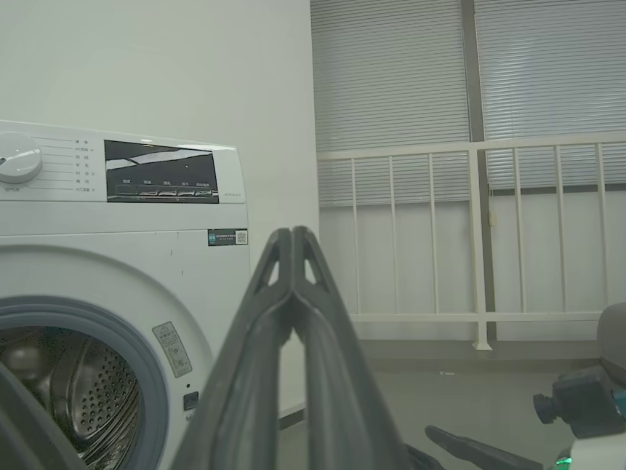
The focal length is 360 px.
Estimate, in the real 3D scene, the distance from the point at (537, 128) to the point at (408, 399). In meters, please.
Approx. 1.33 meters.
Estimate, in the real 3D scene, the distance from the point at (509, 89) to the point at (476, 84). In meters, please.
Approx. 0.15 meters.
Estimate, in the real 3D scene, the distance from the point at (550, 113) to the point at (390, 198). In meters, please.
Approx. 0.81 meters.
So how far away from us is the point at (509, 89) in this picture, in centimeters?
Approx. 165 centimeters.
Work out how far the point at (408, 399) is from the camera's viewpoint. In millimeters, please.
Approx. 1413 millimeters.
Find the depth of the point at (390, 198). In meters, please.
Approx. 1.81 meters.
